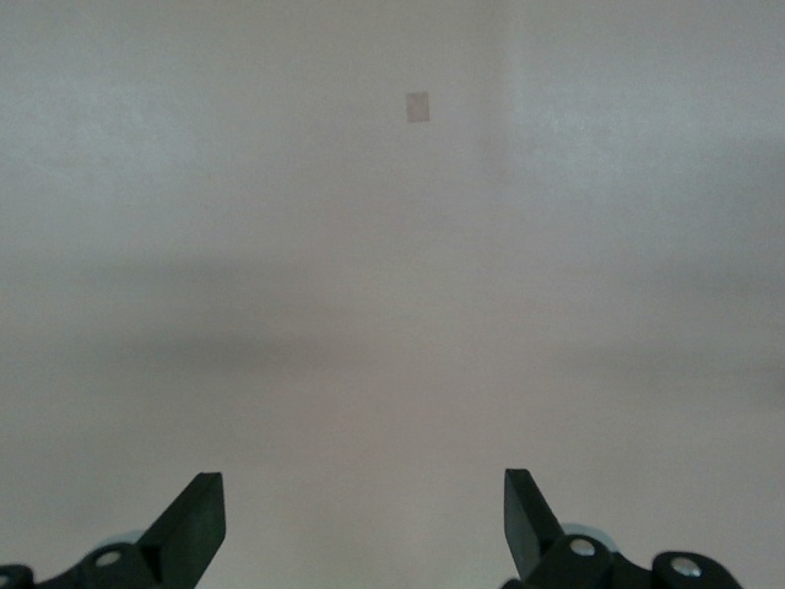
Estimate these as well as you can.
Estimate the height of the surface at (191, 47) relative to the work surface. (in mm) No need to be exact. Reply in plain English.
The surface at (191, 47) is 0 mm above the work surface.

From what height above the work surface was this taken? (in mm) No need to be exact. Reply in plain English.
The lens's height over the work surface is 529 mm.

